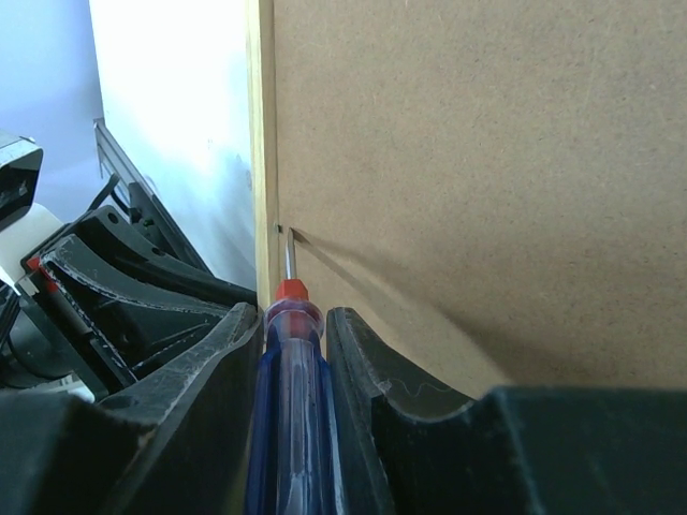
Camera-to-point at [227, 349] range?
It's 0.100 meters away.
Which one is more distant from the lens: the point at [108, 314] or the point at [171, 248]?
That's the point at [171, 248].
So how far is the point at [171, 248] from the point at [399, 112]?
Straight line: 0.316 meters.
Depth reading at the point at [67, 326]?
It's roughly 0.234 meters from the lens.
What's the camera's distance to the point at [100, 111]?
Estimated at 0.633 meters.
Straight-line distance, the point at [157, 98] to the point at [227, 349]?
Somewhere around 0.358 meters.
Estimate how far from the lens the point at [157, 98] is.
I'd estimate 0.391 meters.
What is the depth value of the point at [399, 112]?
About 0.158 meters.
